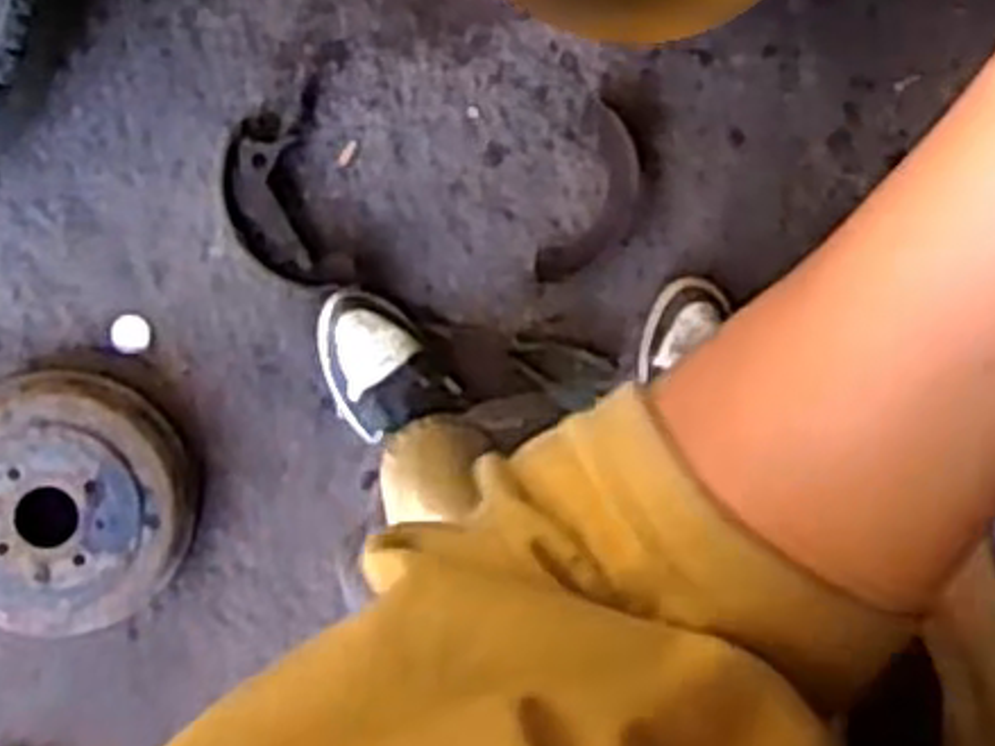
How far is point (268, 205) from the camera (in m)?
1.378
